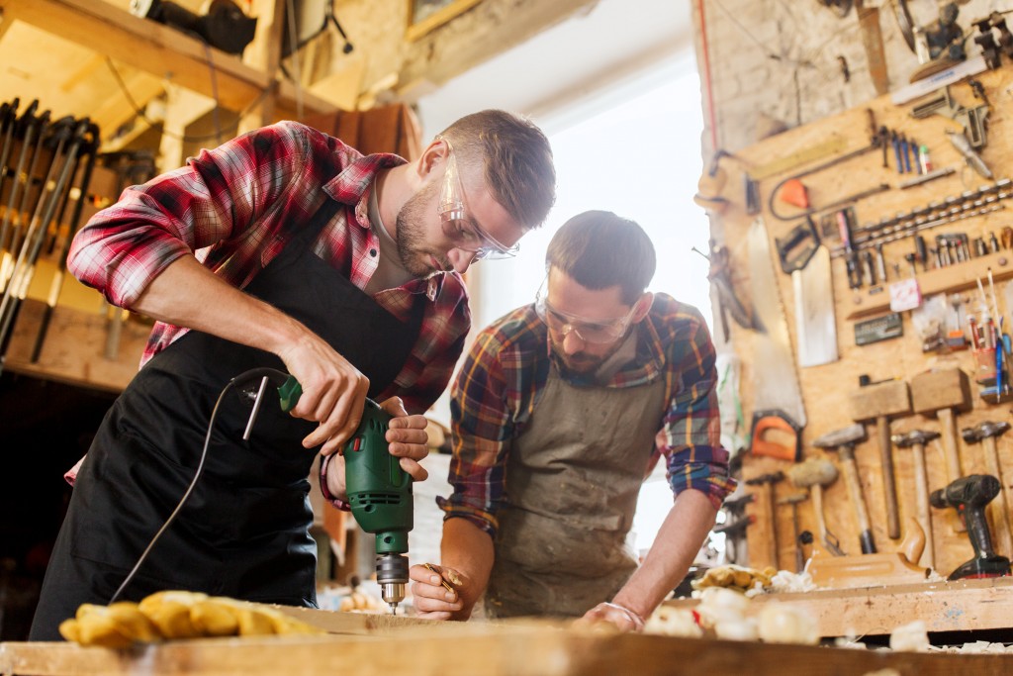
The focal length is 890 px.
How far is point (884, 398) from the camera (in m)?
3.158
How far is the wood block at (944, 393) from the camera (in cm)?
300.4
